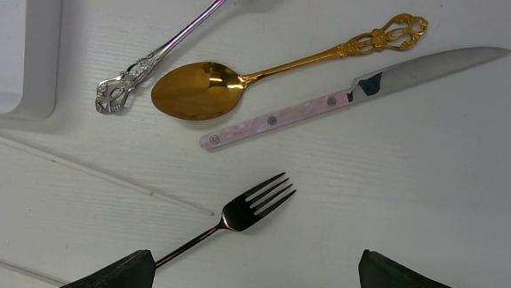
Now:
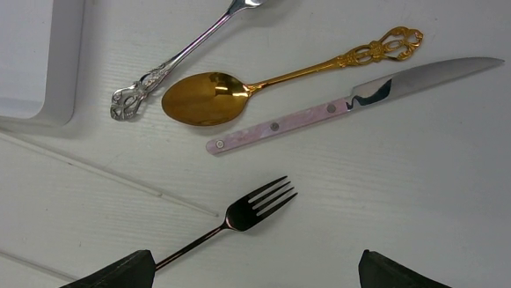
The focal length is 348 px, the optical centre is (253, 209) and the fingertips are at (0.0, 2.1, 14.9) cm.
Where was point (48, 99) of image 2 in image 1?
[27, 91]
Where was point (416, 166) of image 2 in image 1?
[418, 160]
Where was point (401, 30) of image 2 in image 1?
[405, 17]
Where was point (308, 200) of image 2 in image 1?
[307, 197]
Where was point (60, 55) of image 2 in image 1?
[38, 42]
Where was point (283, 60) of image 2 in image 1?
[280, 49]
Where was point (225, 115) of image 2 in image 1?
[219, 109]
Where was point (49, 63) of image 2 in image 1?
[26, 52]
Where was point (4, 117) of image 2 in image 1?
out of view
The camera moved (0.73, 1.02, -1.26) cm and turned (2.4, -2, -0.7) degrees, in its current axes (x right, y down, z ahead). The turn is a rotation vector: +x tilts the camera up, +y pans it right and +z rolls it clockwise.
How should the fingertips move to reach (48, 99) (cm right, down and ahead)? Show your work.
In image 1: (27, 91)
Lens distortion: small
Without the rotation = (27, 91) rotated by (-2.4, 2, 0.7) degrees = (48, 107)
Parallax in y = 107 − 99 = 8 px, too small to triangulate
Depth by eye ≈ 26.5 cm
Right of the camera ≈ -15.8 cm
Down from the camera ≈ -8.5 cm
Offset = (right, down, depth) − fingertips = (-15.8, -8.5, 26.5) − (0.0, 2.1, 14.9) = (-15.8, -10.6, 11.6) cm
Would closing now pinch that exact spot? no
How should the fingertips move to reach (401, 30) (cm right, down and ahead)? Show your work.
In image 1: (405, 17)
Lens distortion: small
Without the rotation = (405, 17) rotated by (-2.4, 2, 0.7) degrees = (418, 35)
Parallax in x = 418 − 401 = 17 px
Pixels from centre = 418 − 253 = 165 px
Depth = (focal length × move right − pixels from centre × move ahead) ÷ parallax = (348 × 0.73 − 165 × (-1.26)) ÷ 17 = (254.04 − (-207.9)) ÷ 17 = 461.94 ÷ 17 = 27.2 cm
Right of the camera ≈ 11.7 cm
Down from the camera ≈ -14.2 cm
Offset = (right, down, depth) − fingertips = (11.7, -14.2, 27.2) − (0.0, 2.1, 14.9) = (11.7, -16.3, 12.3) cm
Would closing now pinch that exact spot? no
